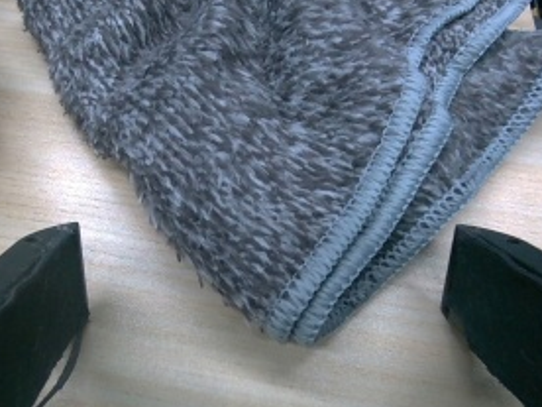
closest to lens, the surface at (120, 14) or the surface at (364, 258)	the surface at (364, 258)
sensor-to-grey cloth located at (283, 128) distance	10cm
real distance the grey cloth located at (283, 128) to the surface at (366, 140)	2cm
depth of the surface at (57, 258)	7cm
the surface at (395, 175) depth	10cm
measured distance the surface at (191, 152) to the surface at (57, 258)	4cm
viewer distance to the surface at (326, 301)	9cm
